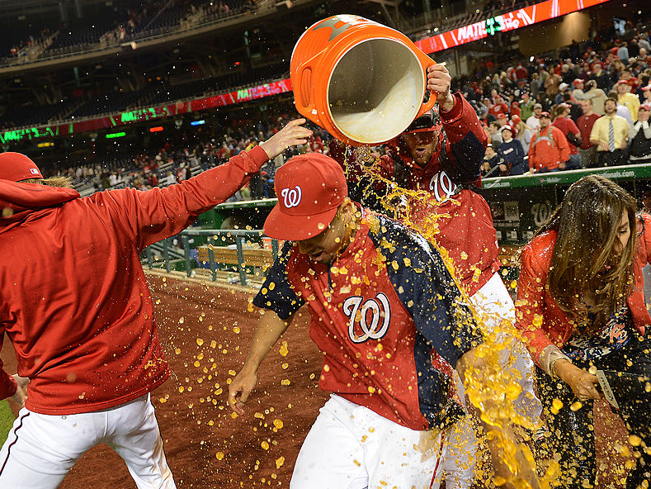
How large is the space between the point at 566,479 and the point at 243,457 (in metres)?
2.55

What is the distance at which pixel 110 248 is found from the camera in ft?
8.56

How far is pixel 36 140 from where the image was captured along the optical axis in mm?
39592

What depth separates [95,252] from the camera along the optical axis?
100 inches

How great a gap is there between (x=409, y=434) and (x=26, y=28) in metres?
48.1

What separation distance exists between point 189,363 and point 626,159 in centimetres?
634

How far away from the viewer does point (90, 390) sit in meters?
2.50

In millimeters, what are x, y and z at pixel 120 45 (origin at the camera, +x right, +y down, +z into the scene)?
(-12092, -11749, 35400)

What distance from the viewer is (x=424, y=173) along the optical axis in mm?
3228

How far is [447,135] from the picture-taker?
9.63ft

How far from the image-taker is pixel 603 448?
148 inches

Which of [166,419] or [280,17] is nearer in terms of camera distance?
[166,419]

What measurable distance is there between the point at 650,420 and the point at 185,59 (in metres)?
38.7

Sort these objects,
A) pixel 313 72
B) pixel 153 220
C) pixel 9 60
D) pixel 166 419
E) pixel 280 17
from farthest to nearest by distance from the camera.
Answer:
pixel 9 60 → pixel 280 17 → pixel 166 419 → pixel 153 220 → pixel 313 72

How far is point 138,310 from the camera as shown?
8.93ft

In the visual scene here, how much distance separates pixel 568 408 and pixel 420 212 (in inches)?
50.5

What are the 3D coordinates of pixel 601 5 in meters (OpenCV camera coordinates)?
(10.72, -9.28, 22.37)

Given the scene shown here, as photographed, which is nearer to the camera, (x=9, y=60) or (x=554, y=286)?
(x=554, y=286)

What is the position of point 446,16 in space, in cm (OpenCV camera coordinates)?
(511, -954, 2449)

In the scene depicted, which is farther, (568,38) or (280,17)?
(280,17)

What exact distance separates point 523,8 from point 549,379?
22.1 metres

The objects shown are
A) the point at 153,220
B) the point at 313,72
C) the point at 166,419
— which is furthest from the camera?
the point at 166,419

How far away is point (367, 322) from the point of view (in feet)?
7.30
